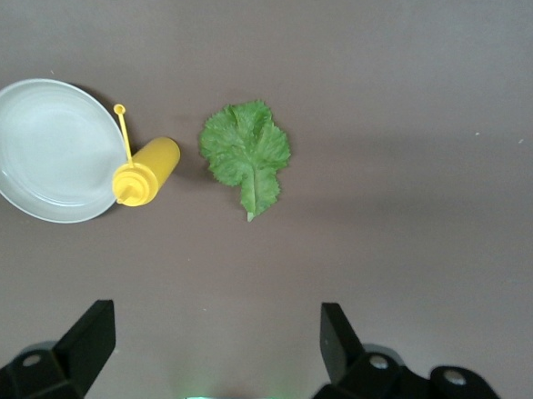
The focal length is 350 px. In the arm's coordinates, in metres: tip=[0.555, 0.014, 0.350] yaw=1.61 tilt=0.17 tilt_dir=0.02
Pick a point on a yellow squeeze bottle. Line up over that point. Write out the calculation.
Yellow squeeze bottle: at (146, 172)
Where the gripper would land: (234, 159)
Gap right in the image ≈ -0.087 m
Gap up in the image ≈ 0.014 m (as if seen from straight overhead; perspective puts the point's pixel below the landing spot)
Image right, in the arm's axes = (cos(yaw), sin(yaw)) = (cos(1.61), sin(1.61)) = (-0.039, 0.999)
Image up, in the arm's axes = (-sin(yaw), cos(yaw)) = (-0.999, -0.039)
Move = gap right × image right + gap up × image up = -0.087 × (-0.039, 0.999) + 0.014 × (-0.999, -0.039) = (-0.011, -0.087) m
New position = tip + move = (0.555, 0.014) + (-0.011, -0.087) = (0.544, -0.073) m
Distance to move = √((-0.011)² + (-0.087)²) = 0.088 m
Already lined up (within 0.02 m)? 0.088 ≥ 0.02, so no
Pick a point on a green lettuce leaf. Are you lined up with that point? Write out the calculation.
Green lettuce leaf: at (247, 150)
Where the gripper would land: (234, 159)
Gap right in the image ≈ 0.019 m
Gap up in the image ≈ 0.013 m
Image right, in the arm's axes = (cos(yaw), sin(yaw)) = (cos(1.61), sin(1.61)) = (-0.039, 0.999)
Image up, in the arm's axes = (-sin(yaw), cos(yaw)) = (-0.999, -0.039)
Move = gap right × image right + gap up × image up = 0.019 × (-0.039, 0.999) + 0.013 × (-0.999, -0.039) = (-0.014, 0.018) m
New position = tip + move = (0.555, 0.014) + (-0.014, 0.018) = (0.541, 0.032) m
Distance to move = √((-0.014)² + 0.018²) = 0.023 m
Lined up (within 0.02 m)? 0.023 ≥ 0.02, so no
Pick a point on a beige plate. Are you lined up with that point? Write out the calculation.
Beige plate: at (41, 148)
Where the gripper would land: (234, 159)
Gap right in the image ≈ -0.268 m
Gap up in the image ≈ 0.016 m
Image right, in the arm's axes = (cos(yaw), sin(yaw)) = (cos(1.61), sin(1.61)) = (-0.039, 0.999)
Image up, in the arm's axes = (-sin(yaw), cos(yaw)) = (-0.999, -0.039)
Move = gap right × image right + gap up × image up = -0.268 × (-0.039, 0.999) + 0.016 × (-0.999, -0.039) = (-0.006, -0.268) m
New position = tip + move = (0.555, 0.014) + (-0.006, -0.268) = (0.549, -0.254) m
Distance to move = √((-0.006)² + (-0.268)²) = 0.268 m
Lined up (within 0.02 m)? 0.268 ≥ 0.02, so no
